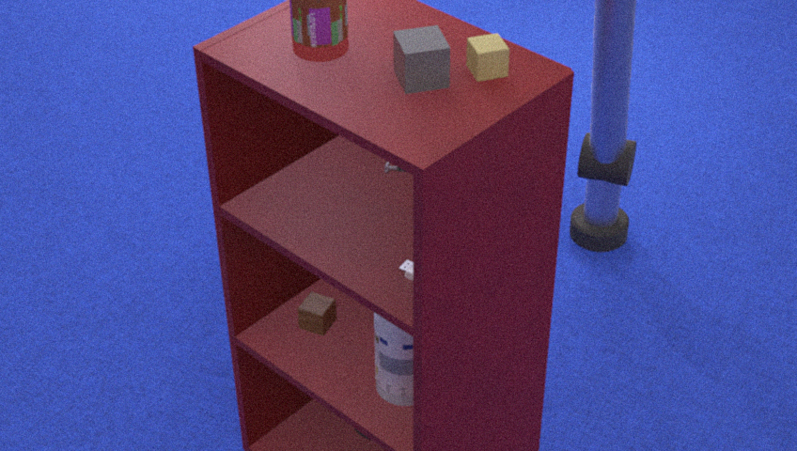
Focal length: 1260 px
Operator: What's the depth of the cube at pixel (421,59) in this frame?
A. 1.1 m
B. 0.6 m
Robot: A
Operator: How far is it from the block at pixel (317,313) over to the spot at (470,66)?
A. 0.4 m
B. 0.2 m
C. 0.5 m
D. 0.3 m
Robot: A
Operator: How far is the block at pixel (317,313) from where the picture was taken?
A. 1.4 m
B. 0.9 m
C. 2.2 m
Robot: A
Operator: In this picture, how far from the camera is the spot at (470,66)?
A. 0.7 m
B. 1.1 m
Robot: B
